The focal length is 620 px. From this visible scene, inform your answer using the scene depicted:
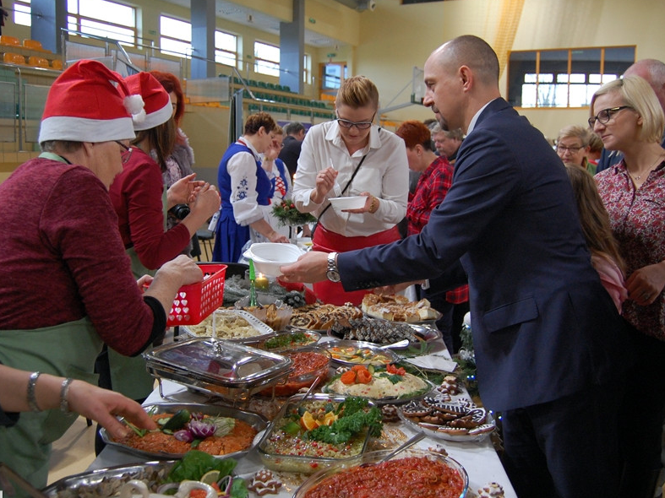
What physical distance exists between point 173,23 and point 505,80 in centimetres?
838

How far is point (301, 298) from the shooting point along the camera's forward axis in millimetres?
2642

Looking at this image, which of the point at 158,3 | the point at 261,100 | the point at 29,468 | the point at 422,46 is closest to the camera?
the point at 29,468

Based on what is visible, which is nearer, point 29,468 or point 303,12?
point 29,468

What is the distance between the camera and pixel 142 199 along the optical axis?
6.44ft

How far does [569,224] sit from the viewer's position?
1.58 metres

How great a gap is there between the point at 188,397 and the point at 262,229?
2474 millimetres

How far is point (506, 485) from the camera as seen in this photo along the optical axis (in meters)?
1.34

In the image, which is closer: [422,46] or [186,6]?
[186,6]

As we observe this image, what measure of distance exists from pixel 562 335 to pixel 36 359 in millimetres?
1183

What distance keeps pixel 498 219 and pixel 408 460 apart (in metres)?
0.64

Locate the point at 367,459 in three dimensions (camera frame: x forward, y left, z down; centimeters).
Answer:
(133, -7, 45)

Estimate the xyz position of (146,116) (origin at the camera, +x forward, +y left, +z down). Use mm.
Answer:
(2069, 630, -451)

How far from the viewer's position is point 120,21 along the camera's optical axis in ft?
43.6

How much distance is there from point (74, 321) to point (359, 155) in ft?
6.47

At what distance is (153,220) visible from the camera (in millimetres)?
1991

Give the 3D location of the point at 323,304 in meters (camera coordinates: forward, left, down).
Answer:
(2.68, 0.04, 0.24)

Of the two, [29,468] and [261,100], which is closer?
[29,468]

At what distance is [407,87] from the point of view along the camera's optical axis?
1777cm

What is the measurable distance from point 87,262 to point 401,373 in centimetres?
101

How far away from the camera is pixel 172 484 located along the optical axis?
3.82 feet

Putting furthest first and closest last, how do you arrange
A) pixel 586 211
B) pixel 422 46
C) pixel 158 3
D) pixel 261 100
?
pixel 422 46 → pixel 158 3 → pixel 261 100 → pixel 586 211

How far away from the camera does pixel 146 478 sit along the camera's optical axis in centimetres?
121
